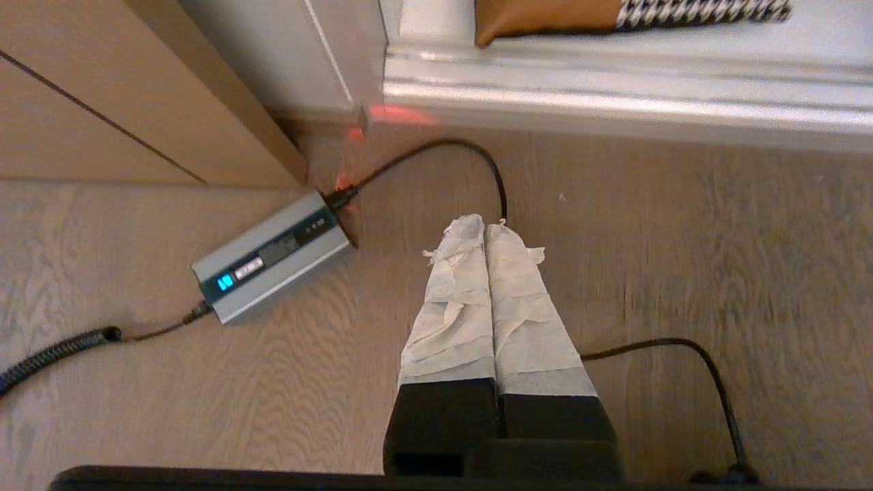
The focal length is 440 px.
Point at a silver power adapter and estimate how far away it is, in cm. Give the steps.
Pixel: (262, 263)
Opposite edges: (205, 299), (336, 219)
Apparent size = √((336 - 205)² + (299 - 219)²) = 153 px
Actual size ≈ 21.7 cm
Depth = focal length · actual size / apparent size = 440 · 21.7 / 153 = 62.4 cm
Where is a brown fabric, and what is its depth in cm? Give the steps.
Pixel: (541, 21)
Opposite edges: (476, 23), (615, 23)
Apparent size = 615 - 476 = 139 px
Actual size ≈ 18.7 cm
Depth = focal length · actual size / apparent size = 440 · 18.7 / 139 = 59.2 cm
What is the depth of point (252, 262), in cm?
63.1
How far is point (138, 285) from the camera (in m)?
0.69
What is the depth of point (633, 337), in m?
0.65
